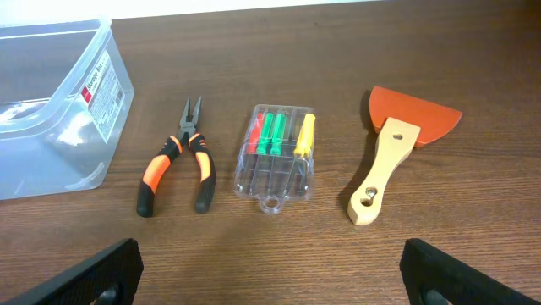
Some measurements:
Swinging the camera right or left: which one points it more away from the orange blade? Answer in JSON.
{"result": "left"}
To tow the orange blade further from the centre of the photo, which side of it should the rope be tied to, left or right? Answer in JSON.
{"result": "right"}
